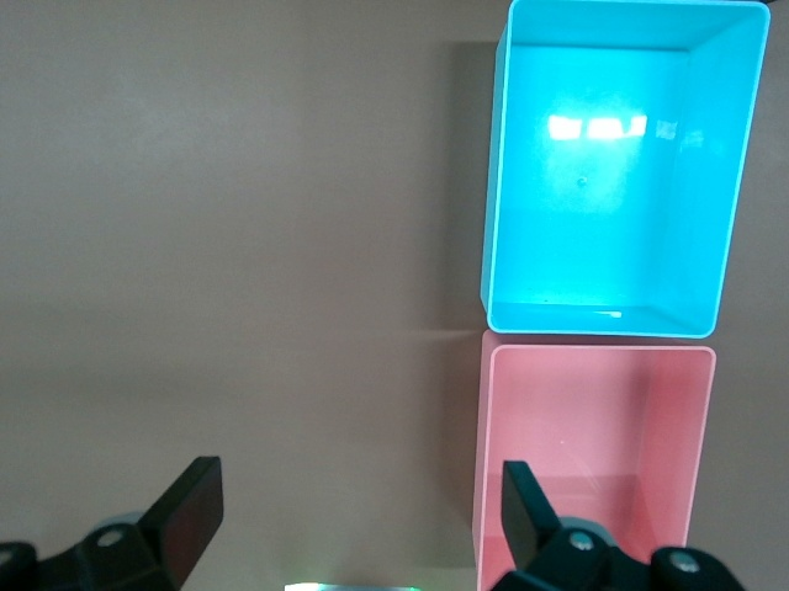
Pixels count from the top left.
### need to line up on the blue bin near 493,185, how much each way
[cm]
right by 11.5; up by 13.8

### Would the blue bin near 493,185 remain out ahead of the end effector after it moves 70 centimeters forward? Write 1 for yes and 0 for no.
0

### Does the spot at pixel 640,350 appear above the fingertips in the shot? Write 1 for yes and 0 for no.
1

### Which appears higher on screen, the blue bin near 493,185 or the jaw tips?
the blue bin near 493,185

